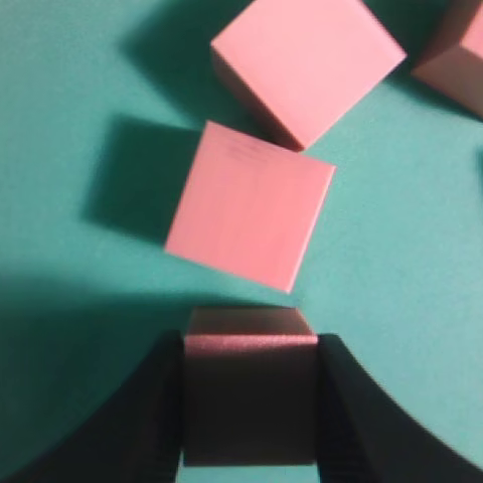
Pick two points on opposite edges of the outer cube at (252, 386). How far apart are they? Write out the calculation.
Real size ≈ 2.9 cm
Opposite edges: (185, 386), (316, 386)
Apparent size = 316 - 185 = 131 px
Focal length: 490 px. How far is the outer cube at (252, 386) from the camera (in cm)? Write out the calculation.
Distance from the camera = focal length × real size / apparent size = 490 × 2.9 / 131 = 10.8 cm
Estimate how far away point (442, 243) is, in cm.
14.1
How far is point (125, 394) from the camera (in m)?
0.088
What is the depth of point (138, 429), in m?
0.078
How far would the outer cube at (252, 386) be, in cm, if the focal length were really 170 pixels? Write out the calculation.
Distance from the camera = focal length × real size / apparent size = 170 × 2.9 / 131 = 3.8 cm
